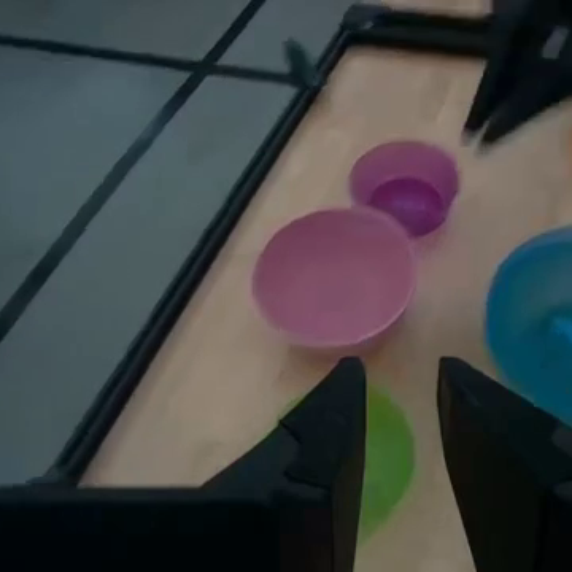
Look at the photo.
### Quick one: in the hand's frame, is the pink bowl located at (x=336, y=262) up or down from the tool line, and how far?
9.5 cm down

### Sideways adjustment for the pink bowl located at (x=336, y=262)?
3.6 cm left

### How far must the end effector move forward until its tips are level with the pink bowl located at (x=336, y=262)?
40.2 cm

